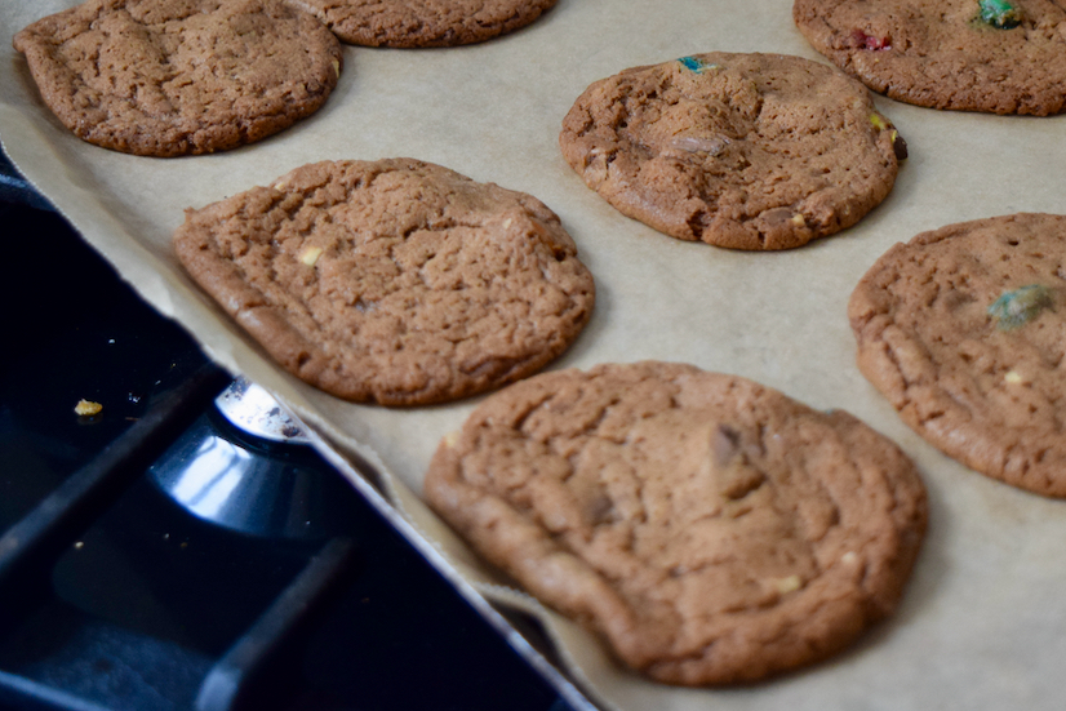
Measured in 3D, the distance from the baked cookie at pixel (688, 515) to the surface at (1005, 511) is 0.061 meters.
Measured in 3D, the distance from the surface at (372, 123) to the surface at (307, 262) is 0.062 meters.
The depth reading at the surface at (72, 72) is 0.462 meters.
